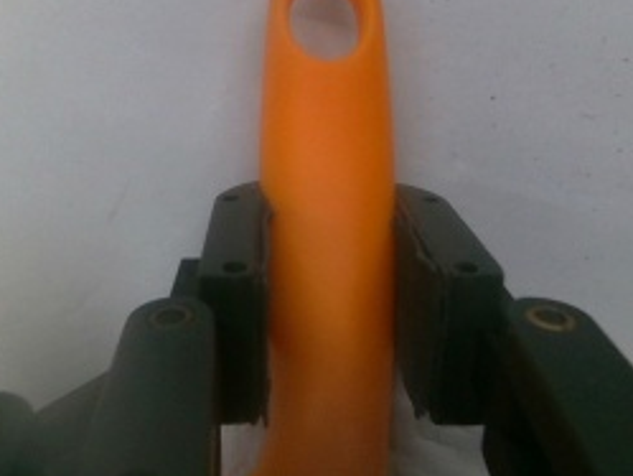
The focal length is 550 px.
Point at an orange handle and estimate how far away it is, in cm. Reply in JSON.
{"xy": [326, 136], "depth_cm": 8.3}
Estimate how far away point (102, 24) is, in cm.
12.6
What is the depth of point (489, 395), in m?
0.07
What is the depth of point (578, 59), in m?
0.12
